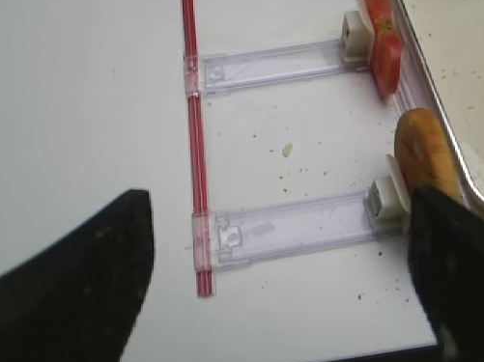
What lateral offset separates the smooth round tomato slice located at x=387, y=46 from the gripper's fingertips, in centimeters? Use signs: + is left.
-8
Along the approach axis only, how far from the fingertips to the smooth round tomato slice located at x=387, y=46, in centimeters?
23
